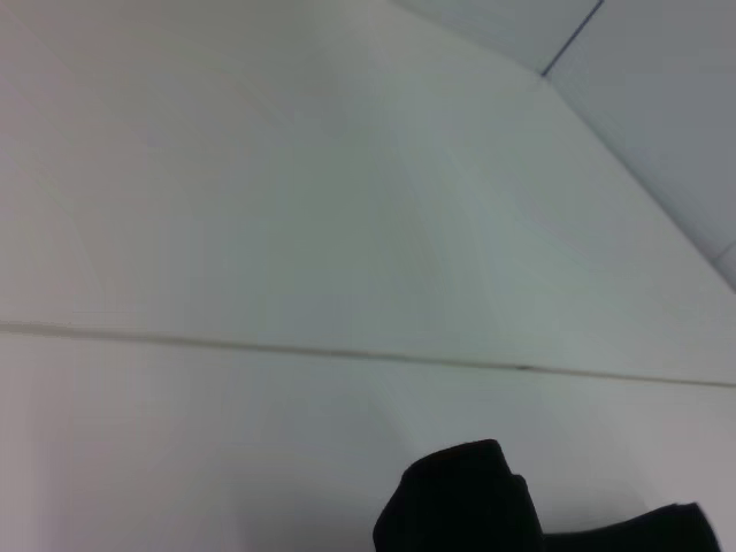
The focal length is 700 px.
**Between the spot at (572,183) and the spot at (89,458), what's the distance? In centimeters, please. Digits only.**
62.8

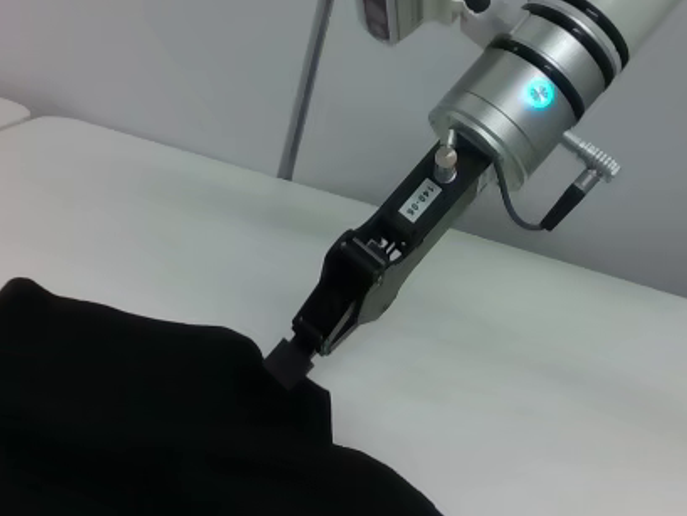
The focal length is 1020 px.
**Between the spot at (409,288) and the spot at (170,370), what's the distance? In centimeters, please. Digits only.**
22.7

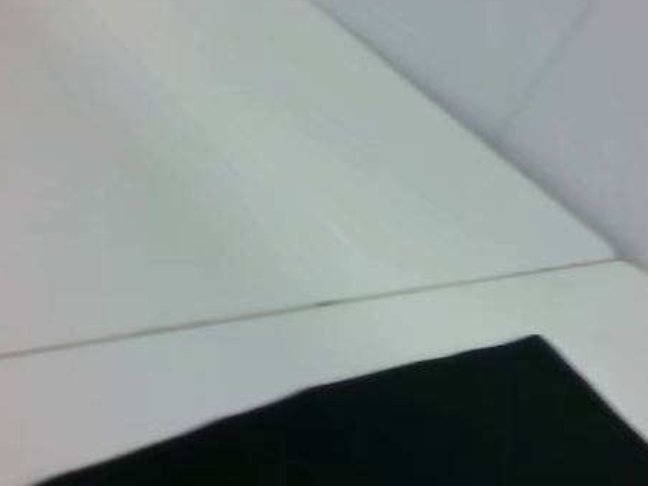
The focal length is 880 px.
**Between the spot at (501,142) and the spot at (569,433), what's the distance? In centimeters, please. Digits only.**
50.4

